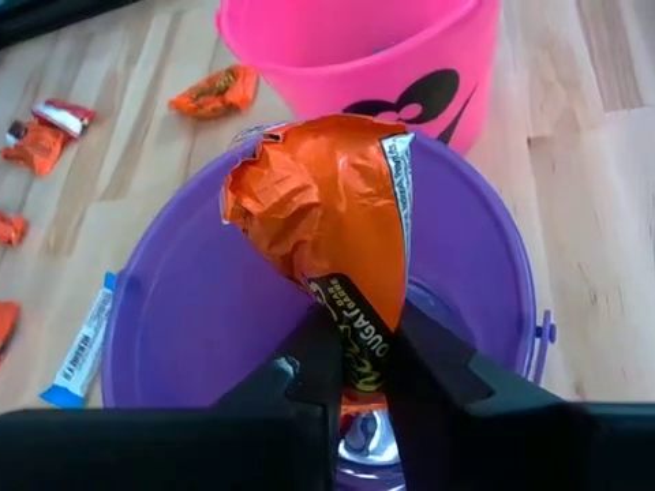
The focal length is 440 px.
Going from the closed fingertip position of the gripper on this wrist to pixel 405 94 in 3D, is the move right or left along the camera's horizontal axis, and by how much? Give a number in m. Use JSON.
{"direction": "right", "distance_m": 0.026}

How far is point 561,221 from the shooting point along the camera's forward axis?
24.0 cm

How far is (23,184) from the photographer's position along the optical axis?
0.434 metres

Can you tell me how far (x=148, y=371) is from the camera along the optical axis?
0.167 meters

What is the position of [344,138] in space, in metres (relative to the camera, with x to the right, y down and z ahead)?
(0.003, -0.020, 0.081)

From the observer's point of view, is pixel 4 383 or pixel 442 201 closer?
pixel 442 201

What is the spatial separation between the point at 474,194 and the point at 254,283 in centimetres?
12.1

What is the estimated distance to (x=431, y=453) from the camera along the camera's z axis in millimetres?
71

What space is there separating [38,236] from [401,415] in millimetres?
408

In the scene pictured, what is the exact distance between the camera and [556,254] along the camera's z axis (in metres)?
0.234

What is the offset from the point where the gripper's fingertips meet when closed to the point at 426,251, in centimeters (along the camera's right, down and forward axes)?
(3.6, -1.5, 9.7)

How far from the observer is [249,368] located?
0.731 feet

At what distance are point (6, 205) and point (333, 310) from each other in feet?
1.538

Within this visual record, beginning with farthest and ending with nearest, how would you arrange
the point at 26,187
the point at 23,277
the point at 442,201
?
the point at 26,187 > the point at 23,277 > the point at 442,201

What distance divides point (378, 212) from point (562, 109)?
0.244 meters

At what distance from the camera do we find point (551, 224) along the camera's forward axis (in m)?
0.241

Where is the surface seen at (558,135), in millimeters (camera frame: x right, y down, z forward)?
(137, -65, 263)

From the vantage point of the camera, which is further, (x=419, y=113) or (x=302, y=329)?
(x=419, y=113)

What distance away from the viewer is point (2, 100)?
0.533 m

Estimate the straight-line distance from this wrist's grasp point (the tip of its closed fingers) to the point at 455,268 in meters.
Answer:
0.094

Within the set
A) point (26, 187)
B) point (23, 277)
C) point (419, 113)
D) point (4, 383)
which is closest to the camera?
point (419, 113)

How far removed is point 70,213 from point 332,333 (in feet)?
1.261

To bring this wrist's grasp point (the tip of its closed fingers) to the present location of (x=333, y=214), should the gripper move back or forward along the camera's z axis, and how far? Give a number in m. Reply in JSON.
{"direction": "back", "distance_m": 0.031}

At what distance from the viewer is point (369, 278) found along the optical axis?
0.083 metres

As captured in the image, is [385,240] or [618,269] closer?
[385,240]

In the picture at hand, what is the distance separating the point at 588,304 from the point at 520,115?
126 millimetres

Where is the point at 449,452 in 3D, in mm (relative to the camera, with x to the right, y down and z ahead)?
(18, 30, 64)
